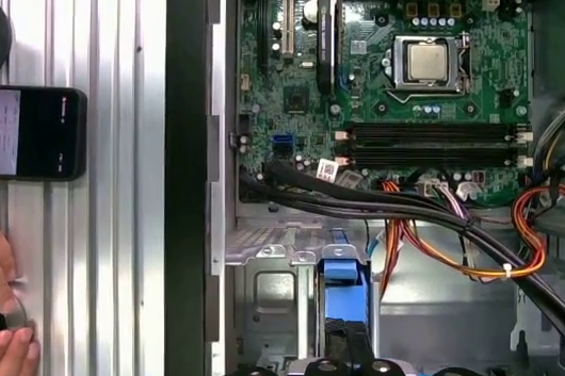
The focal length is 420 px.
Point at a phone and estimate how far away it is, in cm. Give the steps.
Location: (28, 132)
Edge pixels: (31, 180), (33, 86)
Apparent size = √((33 − 31)² + (180 − 86)²) = 94 px
True size ≈ 7.9 cm
Depth = focal length × true size ÷ apparent size = 420 × 7.9 ÷ 94 = 35.3 cm
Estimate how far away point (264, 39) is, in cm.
34.6
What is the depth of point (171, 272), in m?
0.19
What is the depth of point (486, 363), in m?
0.36
